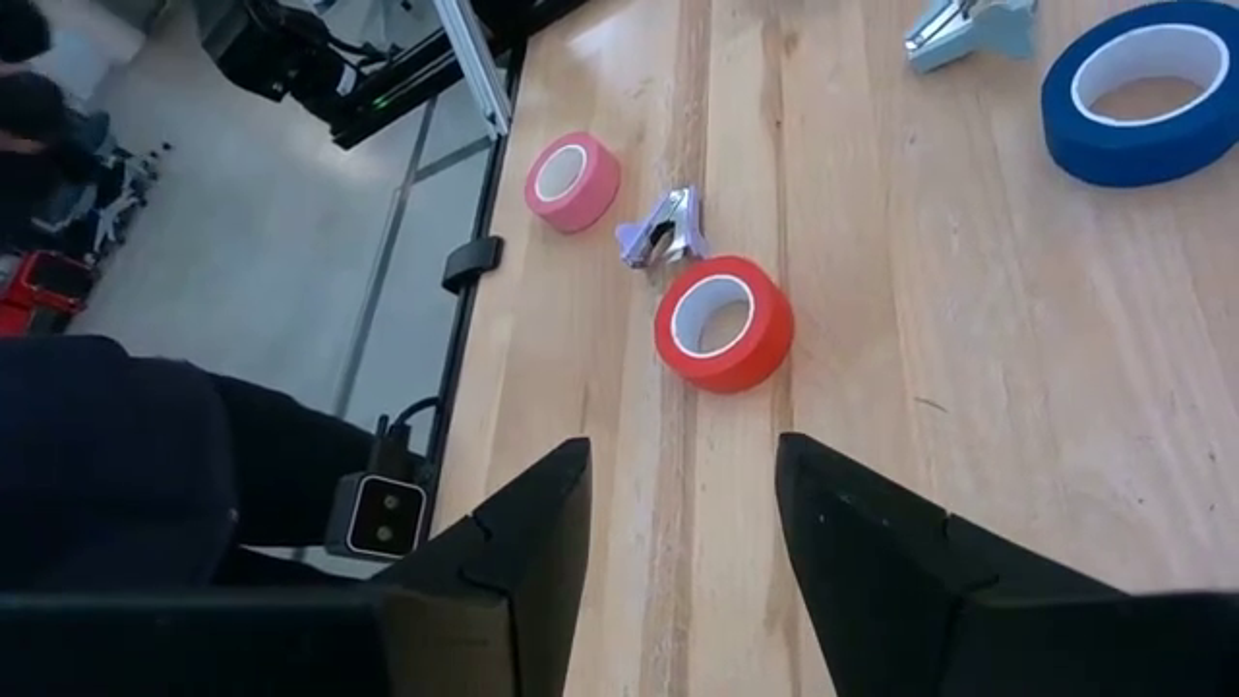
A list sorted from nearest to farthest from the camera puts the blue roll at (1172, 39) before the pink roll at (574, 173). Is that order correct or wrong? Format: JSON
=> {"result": "correct"}
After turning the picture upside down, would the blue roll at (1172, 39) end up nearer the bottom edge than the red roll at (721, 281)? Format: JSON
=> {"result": "yes"}
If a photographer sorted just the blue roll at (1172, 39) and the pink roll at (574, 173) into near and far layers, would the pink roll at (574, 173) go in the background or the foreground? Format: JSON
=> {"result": "the background"}
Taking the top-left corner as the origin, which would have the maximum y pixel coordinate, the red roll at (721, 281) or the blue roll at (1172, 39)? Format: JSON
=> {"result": "the red roll"}
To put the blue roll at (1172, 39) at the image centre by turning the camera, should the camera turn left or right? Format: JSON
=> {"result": "right"}
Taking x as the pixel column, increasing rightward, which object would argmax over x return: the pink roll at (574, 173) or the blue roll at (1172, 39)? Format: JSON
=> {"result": "the blue roll"}
